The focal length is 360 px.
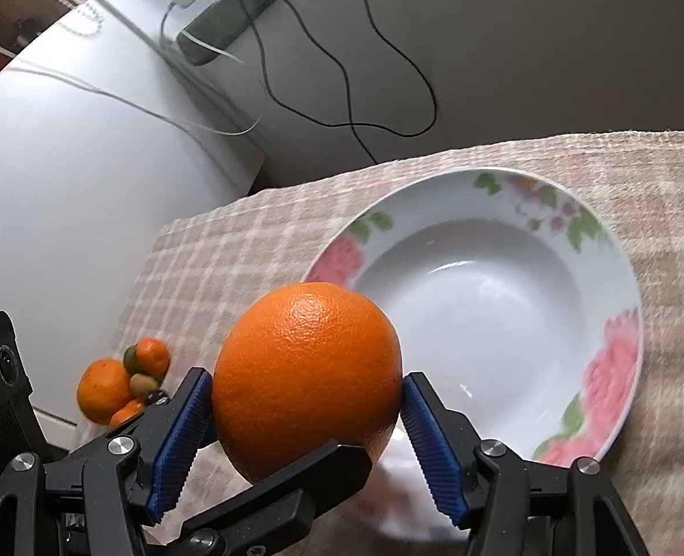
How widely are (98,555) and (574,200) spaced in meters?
0.197

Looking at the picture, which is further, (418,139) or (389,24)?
(418,139)

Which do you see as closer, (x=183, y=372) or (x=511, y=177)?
(x=511, y=177)

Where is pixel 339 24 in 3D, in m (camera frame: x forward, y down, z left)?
(0.398, -0.348, -0.007)

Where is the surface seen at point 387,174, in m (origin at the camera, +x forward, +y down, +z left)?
(0.272, -0.081, -0.037)

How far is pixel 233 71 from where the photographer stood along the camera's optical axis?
515 mm

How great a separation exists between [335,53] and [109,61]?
38.5 cm

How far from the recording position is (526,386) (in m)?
0.135

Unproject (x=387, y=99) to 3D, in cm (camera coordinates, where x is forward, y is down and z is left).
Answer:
(50.4, -27.7, -7.7)

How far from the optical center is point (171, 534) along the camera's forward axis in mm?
190

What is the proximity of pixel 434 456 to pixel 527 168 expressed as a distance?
0.626 feet

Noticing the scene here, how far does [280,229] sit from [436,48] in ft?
1.142

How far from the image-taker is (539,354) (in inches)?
5.45

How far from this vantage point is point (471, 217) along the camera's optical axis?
181mm

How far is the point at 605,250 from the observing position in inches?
4.70

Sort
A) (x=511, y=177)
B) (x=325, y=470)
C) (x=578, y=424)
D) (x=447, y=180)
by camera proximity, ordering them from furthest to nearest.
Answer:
1. (x=447, y=180)
2. (x=511, y=177)
3. (x=578, y=424)
4. (x=325, y=470)

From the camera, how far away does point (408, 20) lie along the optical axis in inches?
14.84

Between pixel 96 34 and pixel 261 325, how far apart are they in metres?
0.654

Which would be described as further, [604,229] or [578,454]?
[604,229]

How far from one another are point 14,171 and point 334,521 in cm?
55.8

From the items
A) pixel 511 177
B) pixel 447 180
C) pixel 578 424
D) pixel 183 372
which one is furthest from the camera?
pixel 183 372

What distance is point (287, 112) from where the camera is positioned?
57.7 cm

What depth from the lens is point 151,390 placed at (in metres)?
0.274
